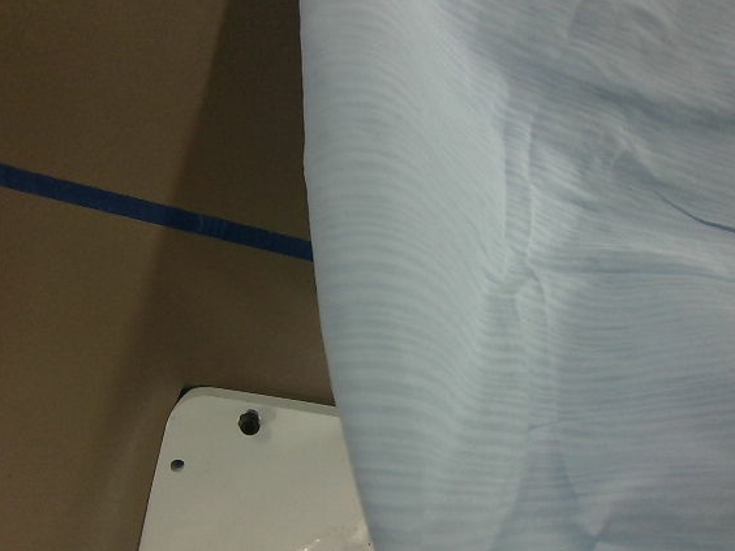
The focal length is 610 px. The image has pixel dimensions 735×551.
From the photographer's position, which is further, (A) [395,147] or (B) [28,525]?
(B) [28,525]

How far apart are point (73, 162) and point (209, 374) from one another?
4.67 inches

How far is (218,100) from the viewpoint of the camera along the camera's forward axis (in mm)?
283

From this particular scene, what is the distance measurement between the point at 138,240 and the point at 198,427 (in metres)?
0.097

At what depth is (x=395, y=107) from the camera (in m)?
0.223

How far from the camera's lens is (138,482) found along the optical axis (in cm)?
30.7

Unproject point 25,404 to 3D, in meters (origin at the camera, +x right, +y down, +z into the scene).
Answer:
(-0.164, 0.062, 0.288)

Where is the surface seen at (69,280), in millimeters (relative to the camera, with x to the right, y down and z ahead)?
(-139, 2, 281)

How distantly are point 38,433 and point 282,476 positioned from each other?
0.397ft

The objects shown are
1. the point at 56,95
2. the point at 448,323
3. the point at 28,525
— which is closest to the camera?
the point at 448,323

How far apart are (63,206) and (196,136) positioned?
68 mm

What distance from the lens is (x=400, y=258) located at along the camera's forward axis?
0.175 metres

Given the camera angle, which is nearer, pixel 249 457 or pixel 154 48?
pixel 154 48

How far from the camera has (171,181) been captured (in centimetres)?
28.4

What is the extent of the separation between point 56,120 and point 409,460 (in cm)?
21.9

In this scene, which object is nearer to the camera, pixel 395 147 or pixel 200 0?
pixel 395 147

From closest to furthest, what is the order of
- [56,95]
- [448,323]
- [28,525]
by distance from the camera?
[448,323] < [56,95] < [28,525]

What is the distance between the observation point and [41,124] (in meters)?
0.268

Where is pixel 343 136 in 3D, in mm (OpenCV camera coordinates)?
(-8, -44, 191)

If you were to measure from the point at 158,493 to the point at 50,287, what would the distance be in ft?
0.377

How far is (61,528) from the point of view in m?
0.304

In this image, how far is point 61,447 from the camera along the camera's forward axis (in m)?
0.296

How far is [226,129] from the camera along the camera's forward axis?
0.938 feet
